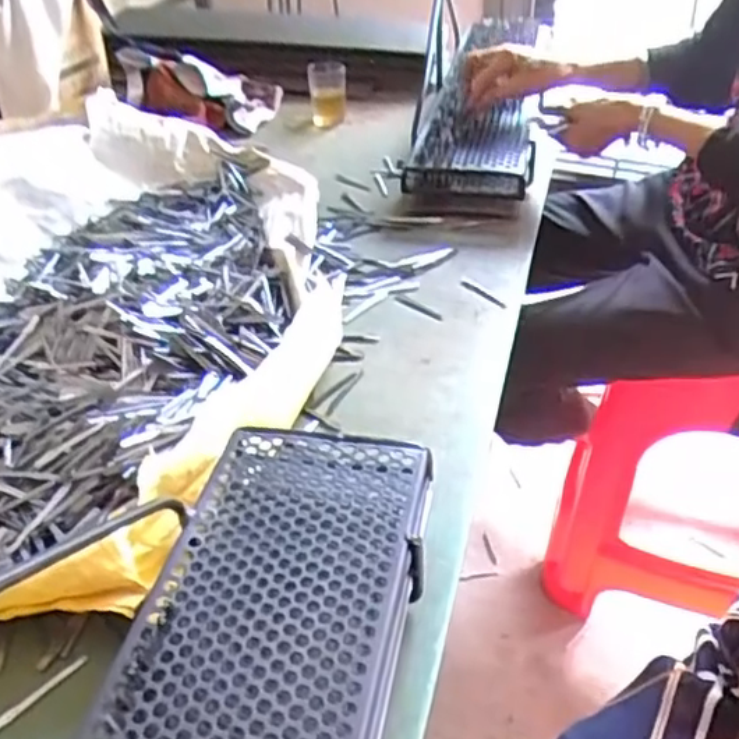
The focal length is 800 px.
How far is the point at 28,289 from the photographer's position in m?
0.828

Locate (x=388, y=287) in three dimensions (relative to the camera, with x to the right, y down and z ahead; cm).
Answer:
(2.1, -9.1, 89.4)

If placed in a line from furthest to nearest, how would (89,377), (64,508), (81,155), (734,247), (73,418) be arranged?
(81,155) > (734,247) > (89,377) > (73,418) > (64,508)

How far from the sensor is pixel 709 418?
100.1cm

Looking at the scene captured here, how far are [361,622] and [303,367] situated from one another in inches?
13.01

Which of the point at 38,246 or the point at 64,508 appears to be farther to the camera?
the point at 38,246

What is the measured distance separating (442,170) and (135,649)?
724 mm

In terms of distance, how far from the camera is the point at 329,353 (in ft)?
2.534

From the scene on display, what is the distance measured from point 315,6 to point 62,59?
3.390 feet

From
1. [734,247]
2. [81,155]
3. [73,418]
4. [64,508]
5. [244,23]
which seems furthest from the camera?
[244,23]

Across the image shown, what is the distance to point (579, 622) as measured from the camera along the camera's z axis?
50.10 inches

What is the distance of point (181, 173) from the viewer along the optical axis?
3.634 feet

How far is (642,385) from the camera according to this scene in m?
1.030

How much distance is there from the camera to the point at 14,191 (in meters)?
0.916

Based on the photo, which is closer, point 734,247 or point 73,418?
point 73,418

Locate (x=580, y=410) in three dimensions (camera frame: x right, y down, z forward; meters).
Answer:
(0.306, 0.060, 1.162)

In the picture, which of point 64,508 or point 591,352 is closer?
point 64,508

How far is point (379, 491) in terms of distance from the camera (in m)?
0.541

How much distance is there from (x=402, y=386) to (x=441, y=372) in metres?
0.046

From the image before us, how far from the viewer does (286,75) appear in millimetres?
1430

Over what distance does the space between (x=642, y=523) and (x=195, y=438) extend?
1.046 m

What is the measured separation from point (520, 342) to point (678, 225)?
292 mm

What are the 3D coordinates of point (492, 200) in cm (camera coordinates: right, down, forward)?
(15.7, -21.6, 102.3)
